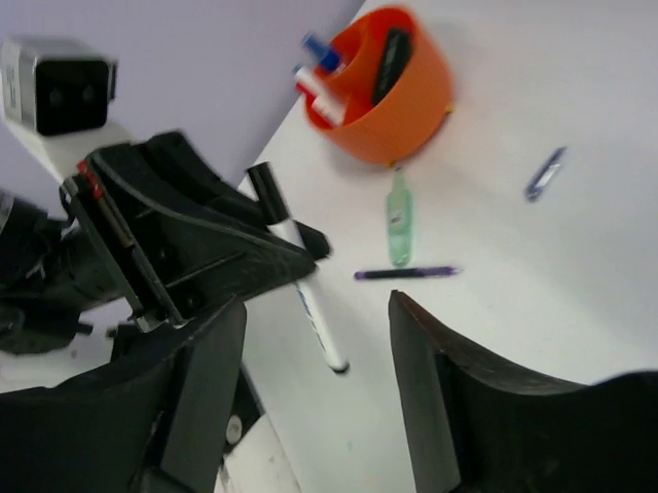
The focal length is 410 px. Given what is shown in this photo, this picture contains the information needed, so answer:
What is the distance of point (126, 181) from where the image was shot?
19.2 centimetres

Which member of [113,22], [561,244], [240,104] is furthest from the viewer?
[240,104]

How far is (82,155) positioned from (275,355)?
0.33 m

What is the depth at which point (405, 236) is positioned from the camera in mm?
405

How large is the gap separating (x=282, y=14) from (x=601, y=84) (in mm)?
454

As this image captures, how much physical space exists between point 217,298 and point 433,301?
21.8cm

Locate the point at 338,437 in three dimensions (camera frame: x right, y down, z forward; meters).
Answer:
(0.007, 0.180, 0.387)

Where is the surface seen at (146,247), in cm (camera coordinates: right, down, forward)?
(-9.2, -0.1, 20.2)

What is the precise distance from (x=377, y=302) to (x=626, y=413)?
0.38 meters

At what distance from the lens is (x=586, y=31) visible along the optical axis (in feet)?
1.17

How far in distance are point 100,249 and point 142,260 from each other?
0.02m

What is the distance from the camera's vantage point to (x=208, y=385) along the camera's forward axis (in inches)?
4.23

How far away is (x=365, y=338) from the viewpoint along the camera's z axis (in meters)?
0.41

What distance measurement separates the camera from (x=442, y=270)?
36.9cm

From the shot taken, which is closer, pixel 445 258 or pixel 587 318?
pixel 587 318

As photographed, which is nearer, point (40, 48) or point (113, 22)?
point (40, 48)

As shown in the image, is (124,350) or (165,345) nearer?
(165,345)

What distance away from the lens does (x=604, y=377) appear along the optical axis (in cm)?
26.5

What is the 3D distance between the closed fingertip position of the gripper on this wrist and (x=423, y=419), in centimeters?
6.0

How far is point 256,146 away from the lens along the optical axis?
69.7cm

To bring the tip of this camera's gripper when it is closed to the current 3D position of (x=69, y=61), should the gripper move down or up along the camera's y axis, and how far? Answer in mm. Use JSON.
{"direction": "up", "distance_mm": 109}

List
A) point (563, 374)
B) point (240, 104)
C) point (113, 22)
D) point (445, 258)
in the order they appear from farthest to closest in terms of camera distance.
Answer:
point (240, 104)
point (113, 22)
point (445, 258)
point (563, 374)

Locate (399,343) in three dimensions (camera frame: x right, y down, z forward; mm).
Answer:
(23, 32, 139)

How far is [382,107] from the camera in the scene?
0.37 meters

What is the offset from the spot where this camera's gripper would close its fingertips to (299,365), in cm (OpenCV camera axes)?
(-3.0, 11.0, 30.5)

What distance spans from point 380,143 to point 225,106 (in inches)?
13.17

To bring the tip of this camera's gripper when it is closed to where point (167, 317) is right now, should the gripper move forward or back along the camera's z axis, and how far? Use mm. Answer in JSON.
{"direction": "forward", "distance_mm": 64}
